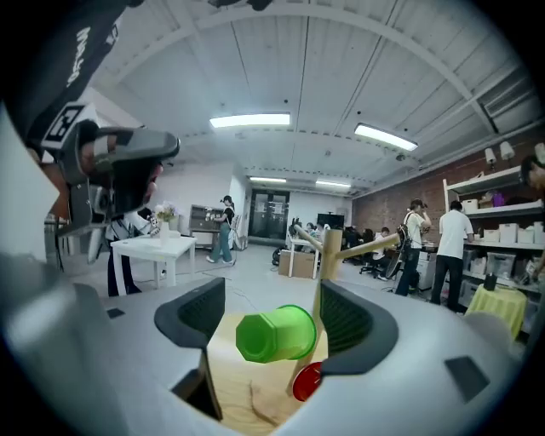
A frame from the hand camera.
What is the distance between the camera and the spot at pixel 251,165? Roughly 4.25 meters.
please estimate depth for the spot at pixel 259,226 Roughly 5.64 meters.
Depth to the spot at pixel 205,213, please. Roughly 3.34 meters.
what depth is the spot at pixel 350,139 at Roughly 2.21 meters.
